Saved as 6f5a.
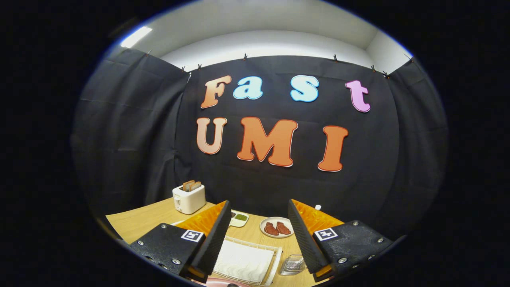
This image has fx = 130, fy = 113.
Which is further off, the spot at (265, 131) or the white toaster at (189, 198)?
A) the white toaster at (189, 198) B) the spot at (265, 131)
B
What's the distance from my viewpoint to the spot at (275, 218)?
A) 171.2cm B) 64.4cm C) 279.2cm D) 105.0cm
B
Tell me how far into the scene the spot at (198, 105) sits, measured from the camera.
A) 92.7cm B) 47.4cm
A
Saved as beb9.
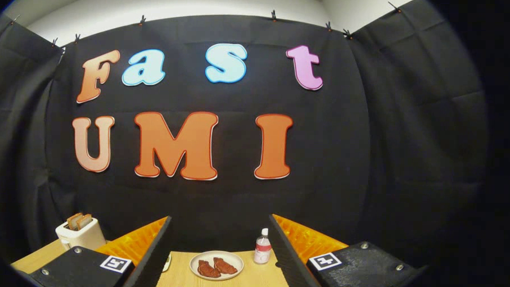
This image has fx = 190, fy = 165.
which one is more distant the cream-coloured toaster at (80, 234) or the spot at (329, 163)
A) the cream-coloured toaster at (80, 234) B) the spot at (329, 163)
B
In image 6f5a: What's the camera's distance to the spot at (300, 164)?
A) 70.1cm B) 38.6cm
A
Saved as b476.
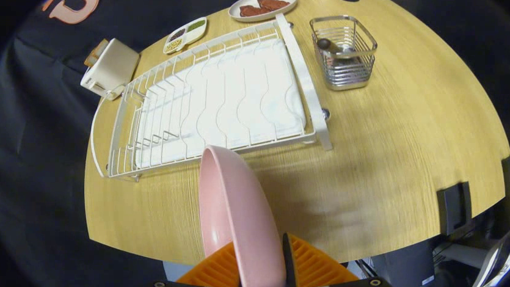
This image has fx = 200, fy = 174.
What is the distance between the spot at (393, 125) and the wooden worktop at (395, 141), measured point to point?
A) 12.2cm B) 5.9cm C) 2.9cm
C
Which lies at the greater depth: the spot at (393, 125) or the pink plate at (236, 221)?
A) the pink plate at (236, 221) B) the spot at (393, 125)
B
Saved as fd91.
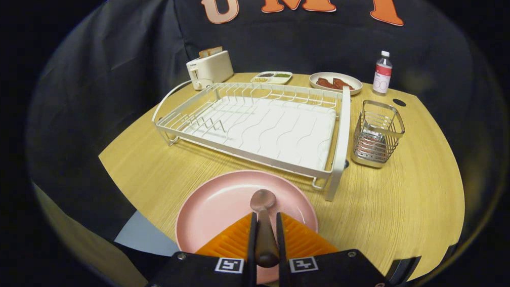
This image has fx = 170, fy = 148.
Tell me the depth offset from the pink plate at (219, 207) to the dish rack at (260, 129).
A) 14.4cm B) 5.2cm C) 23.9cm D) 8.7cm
A
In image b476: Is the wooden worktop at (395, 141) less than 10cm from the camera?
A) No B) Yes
A
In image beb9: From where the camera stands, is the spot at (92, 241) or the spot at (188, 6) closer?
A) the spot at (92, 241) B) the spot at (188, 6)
A
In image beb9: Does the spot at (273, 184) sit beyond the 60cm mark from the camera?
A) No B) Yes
B
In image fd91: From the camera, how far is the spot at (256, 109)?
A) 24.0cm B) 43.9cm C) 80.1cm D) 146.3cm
B
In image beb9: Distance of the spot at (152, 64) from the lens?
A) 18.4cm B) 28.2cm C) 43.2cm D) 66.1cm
D
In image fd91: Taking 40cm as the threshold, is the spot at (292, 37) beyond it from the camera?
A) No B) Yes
B
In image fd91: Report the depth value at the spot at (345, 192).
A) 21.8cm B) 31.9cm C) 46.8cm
A
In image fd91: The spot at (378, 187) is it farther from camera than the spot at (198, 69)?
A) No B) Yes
A
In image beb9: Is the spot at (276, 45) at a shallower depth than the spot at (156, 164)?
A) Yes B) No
B
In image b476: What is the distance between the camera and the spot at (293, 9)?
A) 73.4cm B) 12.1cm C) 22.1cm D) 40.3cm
D
